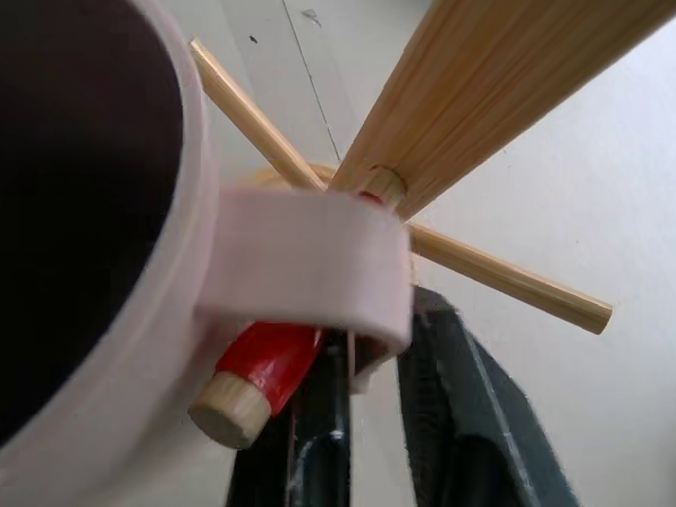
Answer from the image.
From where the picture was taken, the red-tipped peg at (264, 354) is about 6 cm away.
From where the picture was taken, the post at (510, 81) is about 7 cm away.
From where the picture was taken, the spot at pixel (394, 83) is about 8 cm away.
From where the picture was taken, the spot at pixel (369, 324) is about 6 cm away.
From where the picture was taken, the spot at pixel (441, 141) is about 8 cm away.
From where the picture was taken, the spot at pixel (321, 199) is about 7 cm away.
